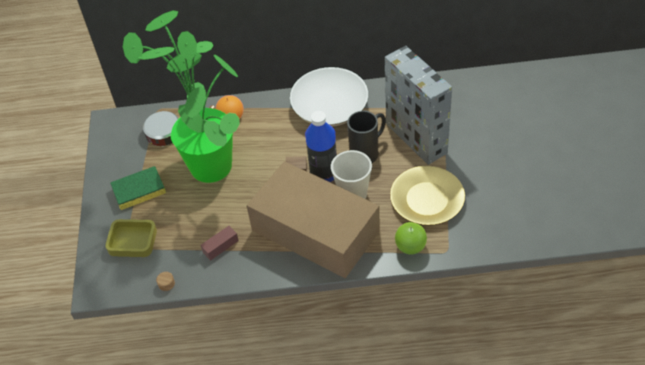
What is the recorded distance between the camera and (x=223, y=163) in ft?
6.281

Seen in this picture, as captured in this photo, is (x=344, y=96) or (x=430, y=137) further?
(x=344, y=96)

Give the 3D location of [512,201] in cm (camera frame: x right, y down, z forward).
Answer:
(40.3, 4.1, 187.0)

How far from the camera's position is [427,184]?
1.908 metres

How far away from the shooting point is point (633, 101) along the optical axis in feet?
6.640

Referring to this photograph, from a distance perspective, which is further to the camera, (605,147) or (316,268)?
(605,147)

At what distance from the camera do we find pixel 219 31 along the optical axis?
89.40 inches

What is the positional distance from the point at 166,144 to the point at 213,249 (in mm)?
338

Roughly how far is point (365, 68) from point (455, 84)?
39.2 cm

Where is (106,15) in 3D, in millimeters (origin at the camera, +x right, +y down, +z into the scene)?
(-540, -416, 2197)

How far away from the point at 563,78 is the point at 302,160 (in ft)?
2.172

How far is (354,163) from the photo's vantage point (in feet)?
6.164

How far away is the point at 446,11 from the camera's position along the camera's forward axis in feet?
7.502

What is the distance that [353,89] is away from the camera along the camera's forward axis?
6.832 ft

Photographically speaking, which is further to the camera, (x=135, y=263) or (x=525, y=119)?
(x=525, y=119)

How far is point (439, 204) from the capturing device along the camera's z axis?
1.872 meters

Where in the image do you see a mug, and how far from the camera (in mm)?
[365, 133], 1875 mm

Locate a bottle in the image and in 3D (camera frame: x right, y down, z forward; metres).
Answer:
[320,147], at (-0.004, -0.074, 1.838)

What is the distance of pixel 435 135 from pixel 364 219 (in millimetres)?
267
